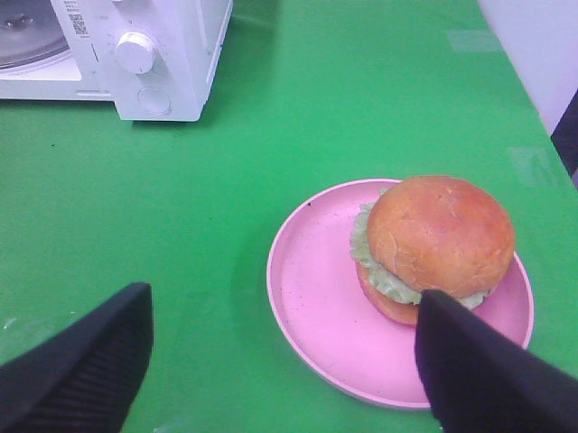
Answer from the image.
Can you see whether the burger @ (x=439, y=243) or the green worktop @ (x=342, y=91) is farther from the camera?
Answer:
the green worktop
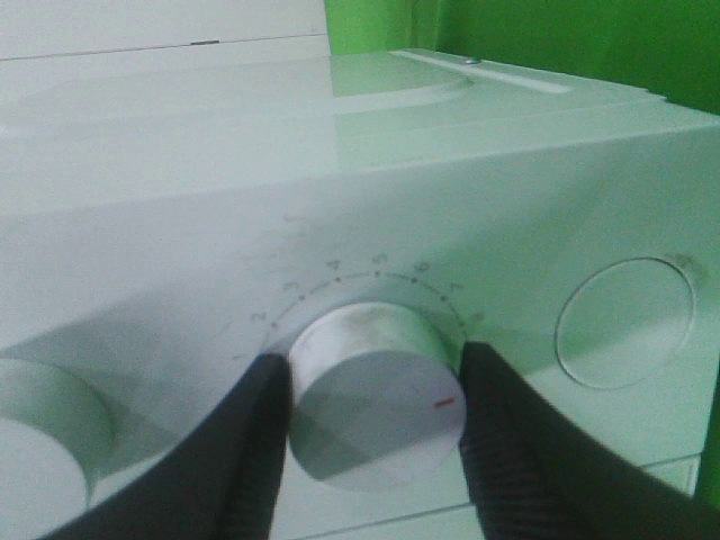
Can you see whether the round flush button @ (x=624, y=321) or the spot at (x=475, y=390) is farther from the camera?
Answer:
the round flush button @ (x=624, y=321)
